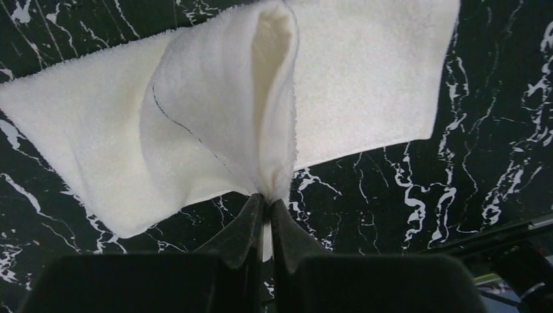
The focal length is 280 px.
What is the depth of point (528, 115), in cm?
29.4
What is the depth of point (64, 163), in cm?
24.6
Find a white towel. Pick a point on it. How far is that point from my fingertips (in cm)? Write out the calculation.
Where the fingertips would meet: at (267, 194), depth ~ 14.9 cm
White towel: at (365, 71), depth ~ 24.1 cm
Forward = object depth - fingertip depth = 24.1 - 14.9 = 9.2 cm
Right of the fingertips ~ 8.3 cm
Down from the fingertips ~ -9.4 cm
Total distance = sqrt(forward**2 + right**2 + down**2) = sqrt(9.2**2 + 8.3**2 + (-9.4)**2) = 15.6 cm
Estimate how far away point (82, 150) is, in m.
0.241
